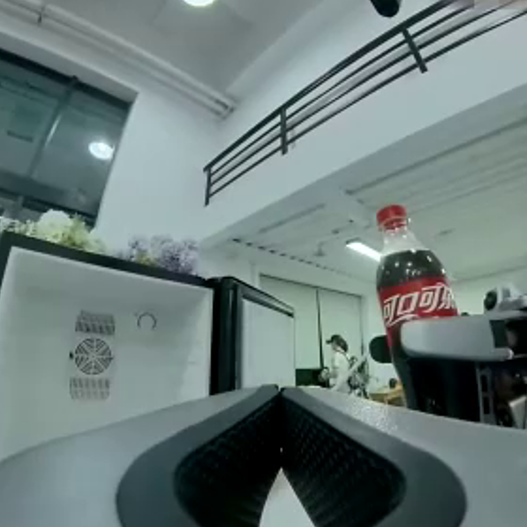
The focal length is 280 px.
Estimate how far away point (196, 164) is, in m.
3.928
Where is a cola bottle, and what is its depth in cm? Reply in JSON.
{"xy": [409, 292], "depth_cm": 22.6}
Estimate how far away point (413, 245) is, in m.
0.246
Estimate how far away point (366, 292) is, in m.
6.234
